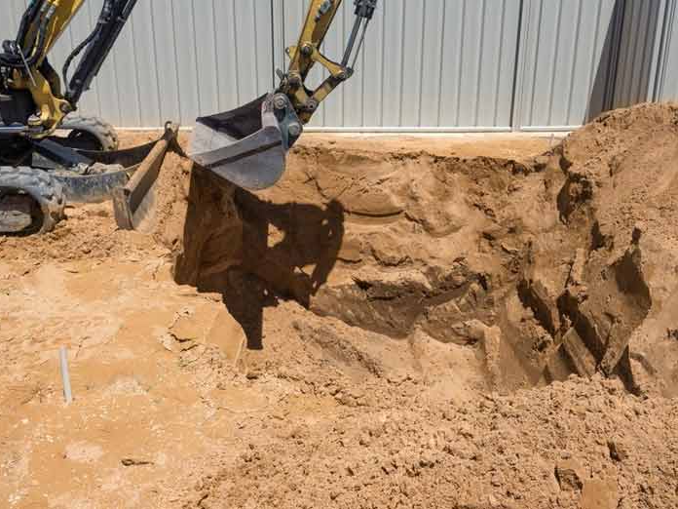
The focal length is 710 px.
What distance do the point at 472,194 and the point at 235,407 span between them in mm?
3964

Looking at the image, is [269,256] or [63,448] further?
[269,256]

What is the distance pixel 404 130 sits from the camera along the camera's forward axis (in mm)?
8752

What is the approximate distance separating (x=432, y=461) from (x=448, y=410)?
1.89 ft

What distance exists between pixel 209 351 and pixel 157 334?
37 cm

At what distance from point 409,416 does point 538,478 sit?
852 mm

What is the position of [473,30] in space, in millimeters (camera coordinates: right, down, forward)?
(1615, -2675, 8433)

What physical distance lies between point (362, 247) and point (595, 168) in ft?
7.75

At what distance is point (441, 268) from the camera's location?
22.8ft

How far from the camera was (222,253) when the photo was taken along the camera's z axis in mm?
7308

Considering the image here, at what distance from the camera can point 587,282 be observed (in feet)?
18.1

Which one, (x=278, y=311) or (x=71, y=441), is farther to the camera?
(x=278, y=311)

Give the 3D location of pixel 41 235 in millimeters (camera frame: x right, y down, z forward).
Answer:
(-2509, -160, 6011)

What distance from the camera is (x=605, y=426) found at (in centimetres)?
354

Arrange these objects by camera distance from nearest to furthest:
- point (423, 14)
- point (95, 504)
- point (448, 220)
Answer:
point (95, 504) < point (448, 220) < point (423, 14)

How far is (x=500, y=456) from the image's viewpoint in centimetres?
339

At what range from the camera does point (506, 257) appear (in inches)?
270

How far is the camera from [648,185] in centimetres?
572

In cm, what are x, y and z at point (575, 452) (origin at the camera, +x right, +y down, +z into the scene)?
(114, 96, 339)

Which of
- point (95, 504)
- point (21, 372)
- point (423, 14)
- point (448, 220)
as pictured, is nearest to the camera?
point (95, 504)

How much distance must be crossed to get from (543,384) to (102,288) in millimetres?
3439

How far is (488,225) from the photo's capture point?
277 inches
